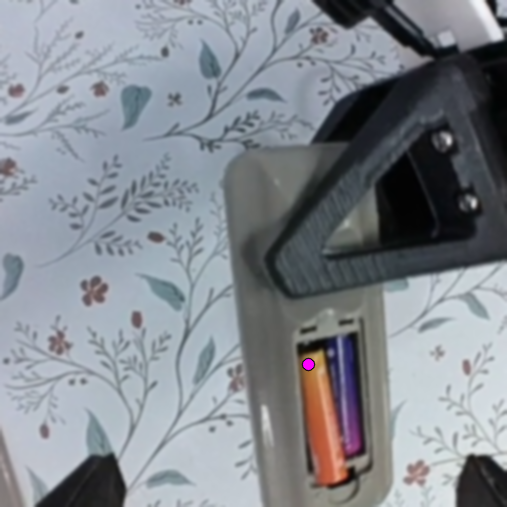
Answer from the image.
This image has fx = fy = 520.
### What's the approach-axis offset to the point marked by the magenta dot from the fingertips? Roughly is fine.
6 cm more.

